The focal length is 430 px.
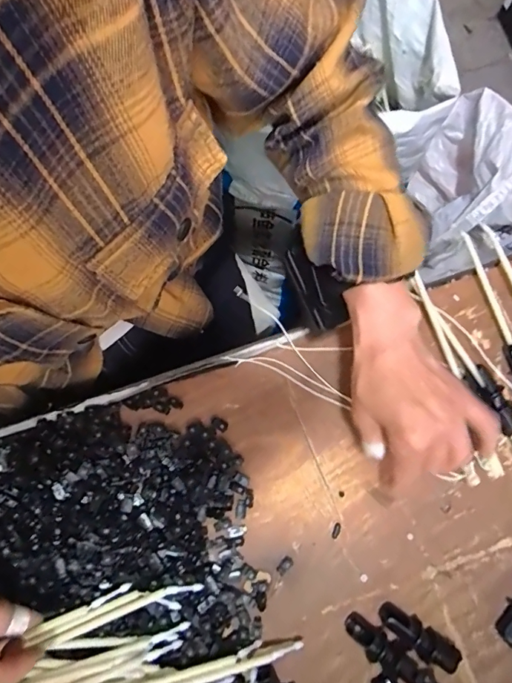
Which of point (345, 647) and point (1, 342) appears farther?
point (345, 647)

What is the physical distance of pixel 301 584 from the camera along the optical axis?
37.9cm

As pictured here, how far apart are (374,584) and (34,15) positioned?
438 millimetres

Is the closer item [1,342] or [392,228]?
[1,342]

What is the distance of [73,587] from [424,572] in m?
0.295

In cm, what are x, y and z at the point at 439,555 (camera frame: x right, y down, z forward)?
(16.3, 18.9, 38.9)

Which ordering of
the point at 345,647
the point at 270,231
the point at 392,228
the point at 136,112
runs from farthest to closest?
the point at 270,231
the point at 345,647
the point at 392,228
the point at 136,112

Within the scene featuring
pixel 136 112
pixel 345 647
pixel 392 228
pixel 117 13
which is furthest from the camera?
pixel 345 647

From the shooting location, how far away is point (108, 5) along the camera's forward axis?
0.151m

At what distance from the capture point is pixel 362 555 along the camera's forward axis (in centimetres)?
38.5

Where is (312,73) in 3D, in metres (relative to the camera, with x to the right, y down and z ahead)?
(0.034, -0.163, 0.259)

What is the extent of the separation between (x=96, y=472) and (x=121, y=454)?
0.023 meters

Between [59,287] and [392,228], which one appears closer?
[59,287]

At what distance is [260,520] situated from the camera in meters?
0.387

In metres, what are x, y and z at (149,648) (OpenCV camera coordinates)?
(-0.082, 0.237, 0.340)

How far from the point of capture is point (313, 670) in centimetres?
36.8

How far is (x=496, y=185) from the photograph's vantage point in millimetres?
655

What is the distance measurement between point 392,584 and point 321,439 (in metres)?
0.136

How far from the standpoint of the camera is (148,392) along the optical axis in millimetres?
397

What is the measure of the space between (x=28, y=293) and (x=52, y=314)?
24mm

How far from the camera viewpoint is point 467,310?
435 mm

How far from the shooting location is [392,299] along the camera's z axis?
30.4cm

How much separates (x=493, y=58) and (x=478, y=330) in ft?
4.501
